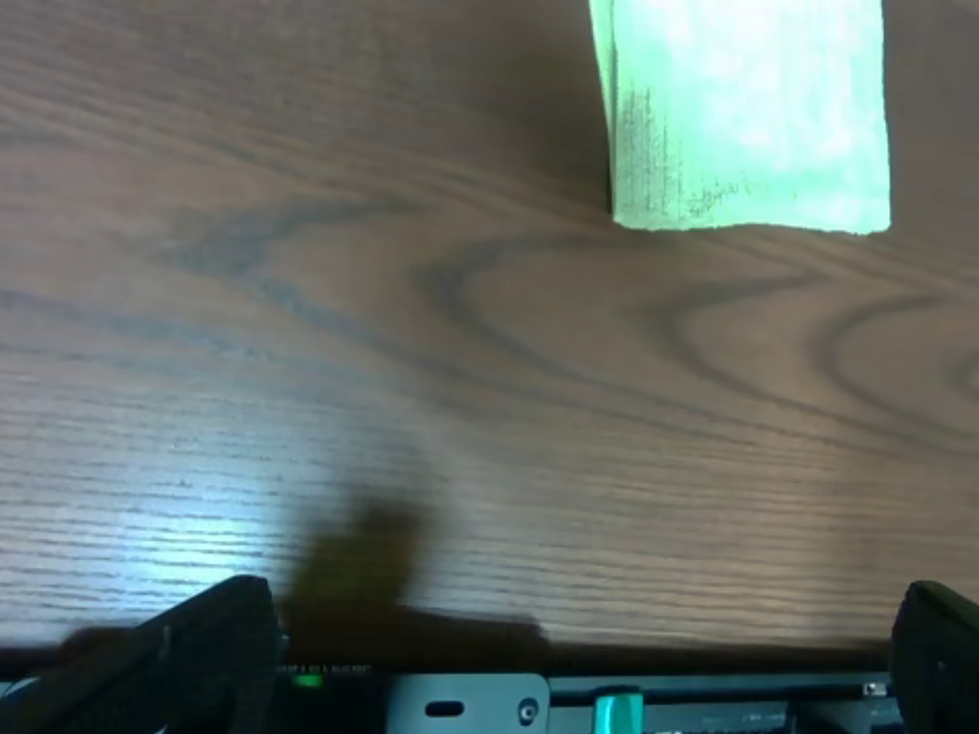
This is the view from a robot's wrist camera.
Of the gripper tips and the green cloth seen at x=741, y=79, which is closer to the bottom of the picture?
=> The gripper tips.
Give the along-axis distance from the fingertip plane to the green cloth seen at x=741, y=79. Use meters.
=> 0.301 m.
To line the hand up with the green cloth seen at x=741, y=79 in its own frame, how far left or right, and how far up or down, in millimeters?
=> Right 83 mm / up 57 mm.
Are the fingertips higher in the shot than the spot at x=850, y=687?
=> Yes.
